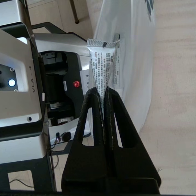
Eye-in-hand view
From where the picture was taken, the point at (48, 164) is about 0.394 metres away.
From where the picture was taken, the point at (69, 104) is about 0.796 metres away.
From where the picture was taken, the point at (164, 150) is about 0.213 metres away.
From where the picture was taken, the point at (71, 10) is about 1.115 metres away.
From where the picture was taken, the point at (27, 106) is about 0.350 metres away.
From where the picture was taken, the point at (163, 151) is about 0.213 metres away.
